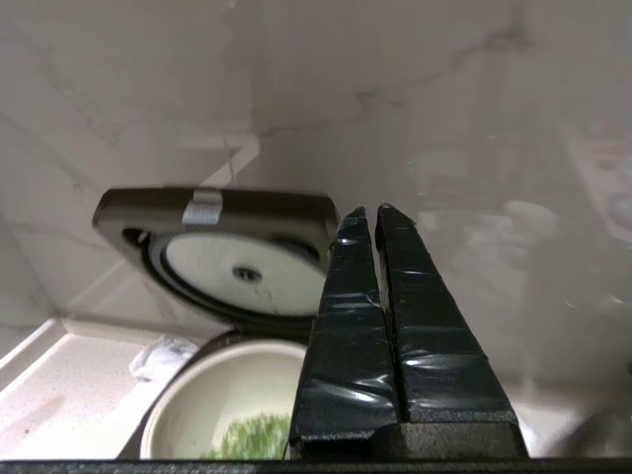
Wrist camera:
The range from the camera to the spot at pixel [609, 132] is 42 centimetres.
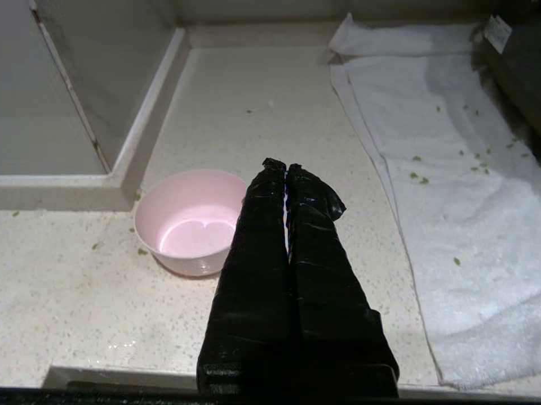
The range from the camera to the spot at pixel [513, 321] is 32 centimetres.
